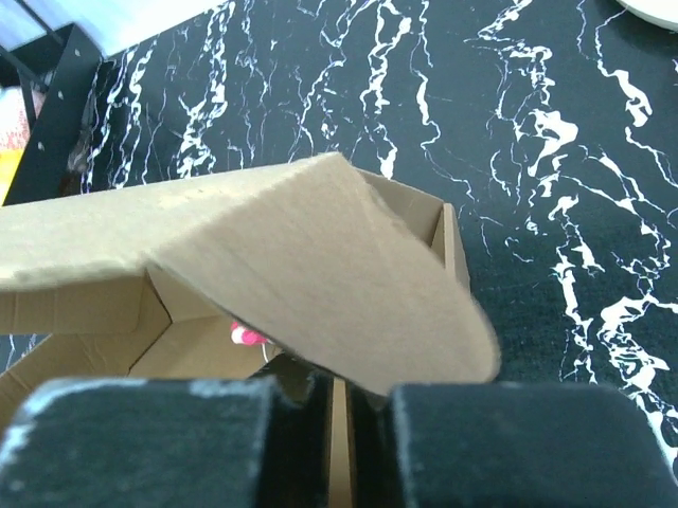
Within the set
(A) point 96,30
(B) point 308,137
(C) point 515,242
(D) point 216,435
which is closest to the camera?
(D) point 216,435

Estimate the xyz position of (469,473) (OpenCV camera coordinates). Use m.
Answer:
(0.009, 0.015, 0.029)

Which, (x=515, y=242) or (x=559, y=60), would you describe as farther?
(x=559, y=60)

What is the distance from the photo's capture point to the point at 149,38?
1.967ft

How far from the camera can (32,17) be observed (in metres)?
0.59

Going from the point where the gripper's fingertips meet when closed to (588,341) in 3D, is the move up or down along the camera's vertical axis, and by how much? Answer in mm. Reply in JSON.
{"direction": "down", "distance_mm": 29}

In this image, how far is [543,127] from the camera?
11.88 inches

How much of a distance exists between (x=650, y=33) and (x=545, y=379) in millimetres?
264

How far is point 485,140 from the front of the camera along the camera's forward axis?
316mm

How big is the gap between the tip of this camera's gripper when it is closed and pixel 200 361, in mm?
196

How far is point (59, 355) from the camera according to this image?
0.27 metres

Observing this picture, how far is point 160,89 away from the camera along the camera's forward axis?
20.90 inches

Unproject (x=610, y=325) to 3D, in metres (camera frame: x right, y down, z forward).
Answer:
(0.154, 0.039, 0.237)

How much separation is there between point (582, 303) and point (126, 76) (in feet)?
2.06

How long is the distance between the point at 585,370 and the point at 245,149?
1.144 feet

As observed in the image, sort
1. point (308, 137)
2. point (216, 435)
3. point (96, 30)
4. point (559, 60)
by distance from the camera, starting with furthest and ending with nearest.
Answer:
point (96, 30)
point (308, 137)
point (559, 60)
point (216, 435)

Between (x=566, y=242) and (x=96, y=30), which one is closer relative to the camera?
(x=566, y=242)

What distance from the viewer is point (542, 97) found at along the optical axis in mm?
312

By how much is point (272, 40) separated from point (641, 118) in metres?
0.38

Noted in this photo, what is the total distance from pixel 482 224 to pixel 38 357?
30.7 cm

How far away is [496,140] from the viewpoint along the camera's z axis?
1.028 ft

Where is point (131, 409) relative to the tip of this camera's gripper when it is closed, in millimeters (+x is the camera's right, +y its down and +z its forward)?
(-15, -7, -117)

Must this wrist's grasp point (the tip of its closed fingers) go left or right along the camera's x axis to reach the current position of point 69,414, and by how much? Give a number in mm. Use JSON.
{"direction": "left", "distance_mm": 20}

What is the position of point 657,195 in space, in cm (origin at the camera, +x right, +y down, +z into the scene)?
(19.5, -3.9, 25.4)

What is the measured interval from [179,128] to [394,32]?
26.2 centimetres

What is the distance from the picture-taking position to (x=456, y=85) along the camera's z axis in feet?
1.14

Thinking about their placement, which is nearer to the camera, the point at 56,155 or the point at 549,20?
the point at 549,20
